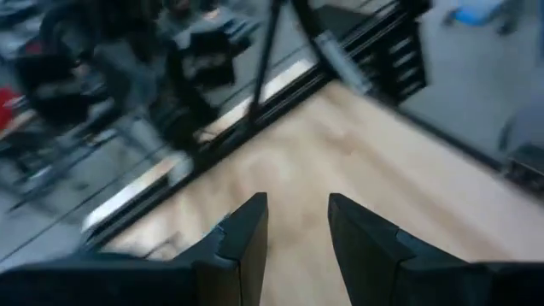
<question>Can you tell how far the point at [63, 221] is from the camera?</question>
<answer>Estimated at 2.833 m.</answer>
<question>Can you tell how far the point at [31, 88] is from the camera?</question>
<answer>Estimated at 0.221 m.</answer>
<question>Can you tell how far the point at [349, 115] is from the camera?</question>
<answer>Estimated at 0.512 m.</answer>
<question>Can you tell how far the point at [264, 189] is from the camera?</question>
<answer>Estimated at 0.503 m.</answer>
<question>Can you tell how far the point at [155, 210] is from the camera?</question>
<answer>Estimated at 0.639 m.</answer>
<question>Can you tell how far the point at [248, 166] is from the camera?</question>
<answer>Estimated at 0.568 m.</answer>
